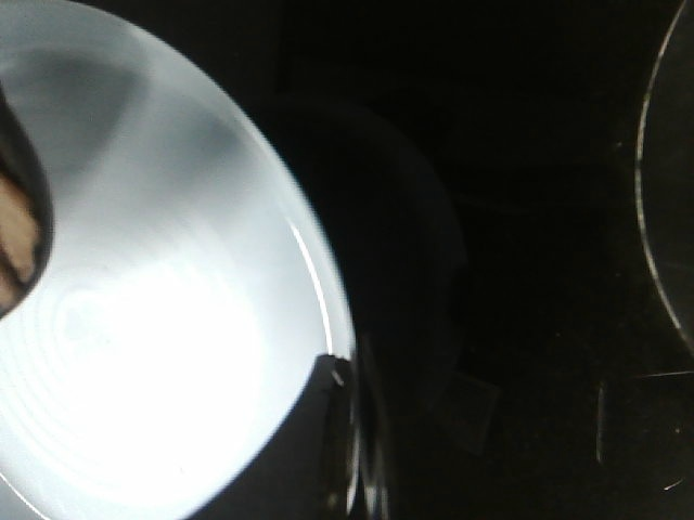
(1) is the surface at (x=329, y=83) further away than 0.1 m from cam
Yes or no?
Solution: Yes
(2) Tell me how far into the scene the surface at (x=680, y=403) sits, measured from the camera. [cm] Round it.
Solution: 15 cm or so.
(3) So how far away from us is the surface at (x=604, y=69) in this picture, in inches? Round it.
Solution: Looks like 6 in.
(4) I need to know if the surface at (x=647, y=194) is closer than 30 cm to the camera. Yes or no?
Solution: Yes
